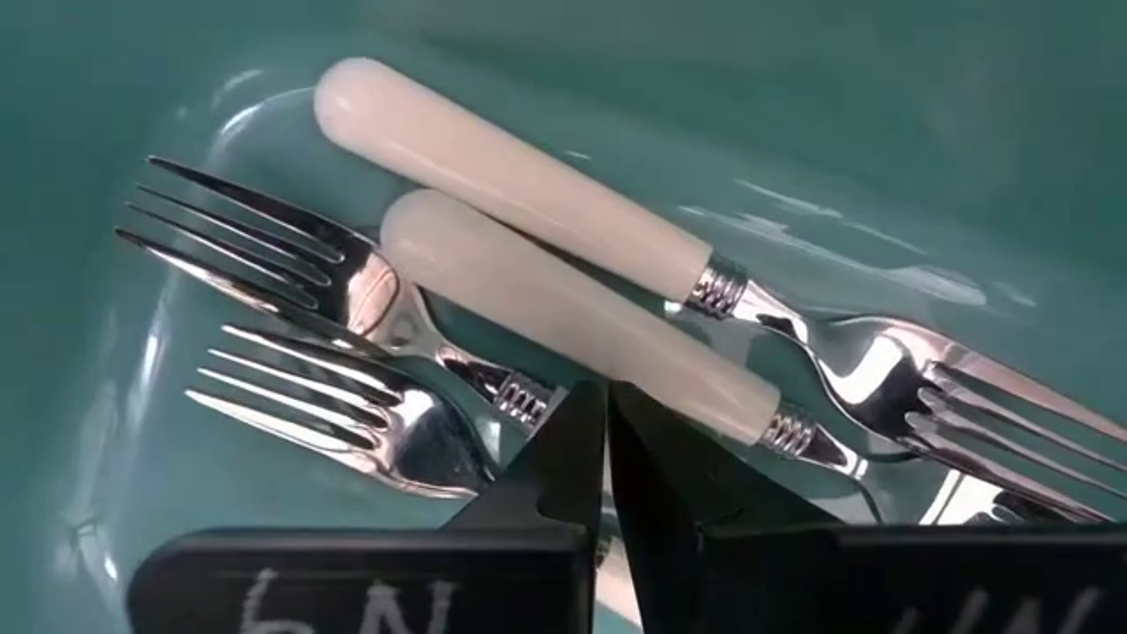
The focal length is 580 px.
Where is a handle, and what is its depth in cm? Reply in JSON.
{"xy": [390, 120], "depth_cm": 12.0}
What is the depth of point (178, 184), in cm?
13.4
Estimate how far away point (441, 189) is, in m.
0.12
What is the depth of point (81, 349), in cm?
13.9
